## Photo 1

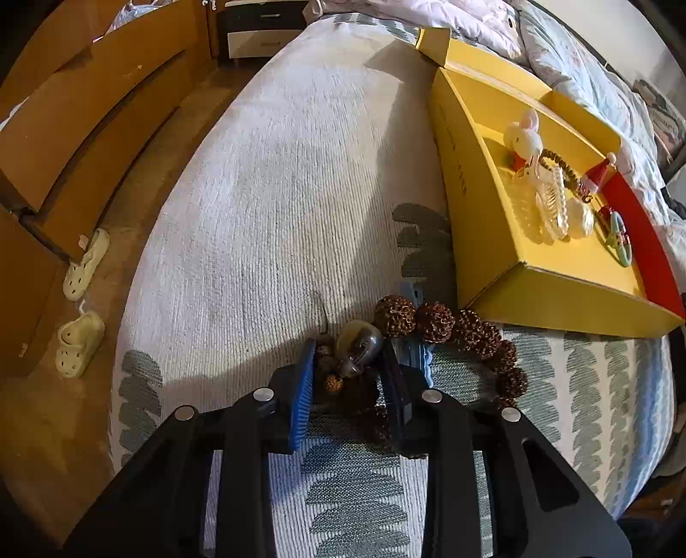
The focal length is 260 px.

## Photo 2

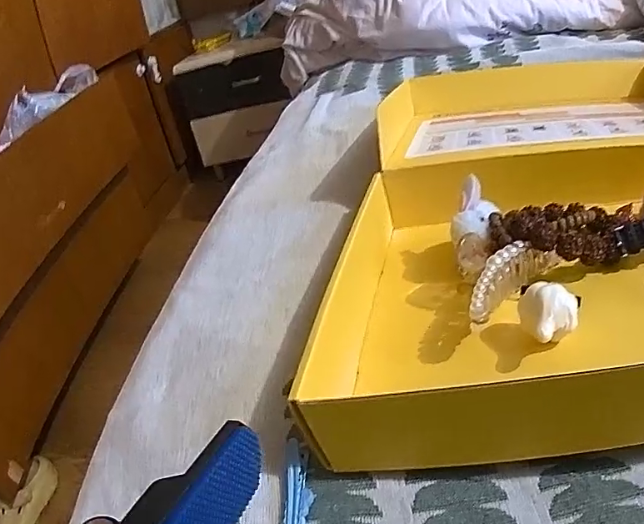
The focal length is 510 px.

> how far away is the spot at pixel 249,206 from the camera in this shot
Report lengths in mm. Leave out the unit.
552
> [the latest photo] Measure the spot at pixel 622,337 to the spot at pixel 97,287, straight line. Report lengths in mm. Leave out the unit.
1100
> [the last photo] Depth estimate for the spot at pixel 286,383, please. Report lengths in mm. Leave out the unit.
314
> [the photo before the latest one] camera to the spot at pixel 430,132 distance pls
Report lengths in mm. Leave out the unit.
198
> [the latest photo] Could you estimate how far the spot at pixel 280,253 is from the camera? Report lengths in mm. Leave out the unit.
441
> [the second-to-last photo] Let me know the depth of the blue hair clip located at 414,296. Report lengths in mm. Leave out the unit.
135
